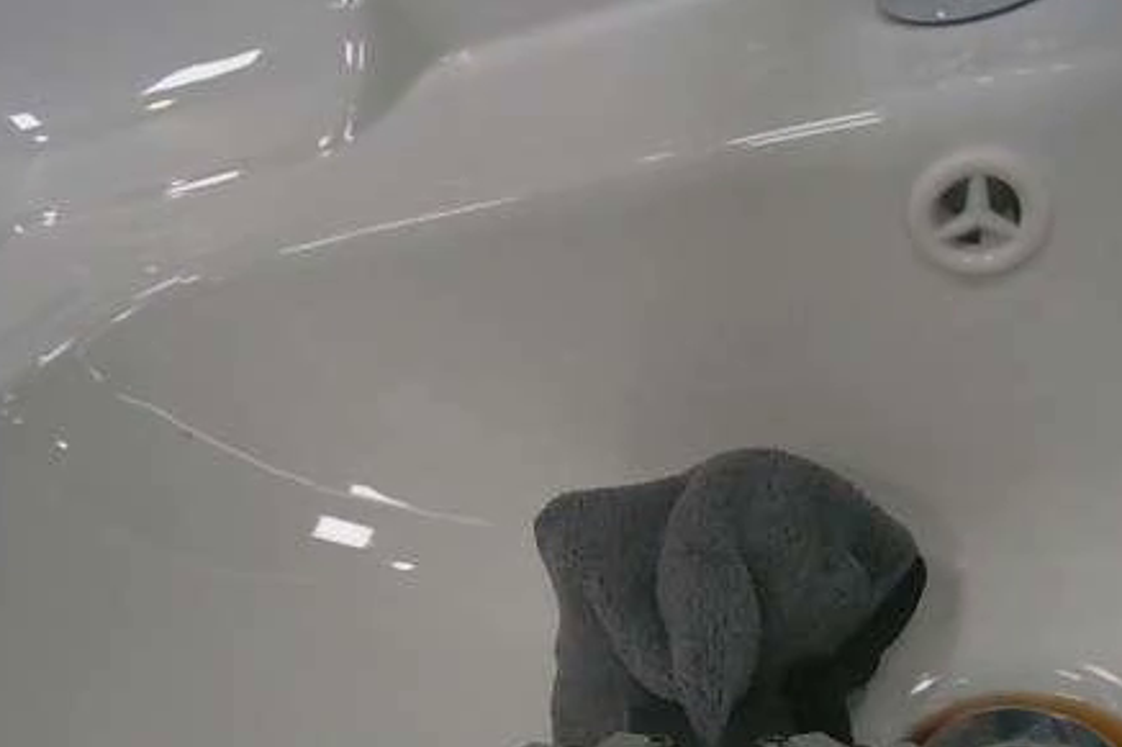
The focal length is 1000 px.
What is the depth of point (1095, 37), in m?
0.198
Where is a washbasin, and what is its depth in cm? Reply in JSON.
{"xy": [291, 242], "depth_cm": 27.8}
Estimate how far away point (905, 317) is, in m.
0.228
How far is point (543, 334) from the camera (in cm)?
26.3
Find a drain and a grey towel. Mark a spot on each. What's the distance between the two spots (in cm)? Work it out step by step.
Drain: at (982, 214), depth ≈ 20.9 cm
Grey towel: at (735, 589), depth ≈ 19.0 cm
Gap in the image plane ≈ 9.4 cm
Depth gap = 20.9 - 19.0 = 1.9 cm
Straight-line distance = √(gap in the image plane² + depth gap²) = √(9.4² + 1.9²) = 9.6 cm
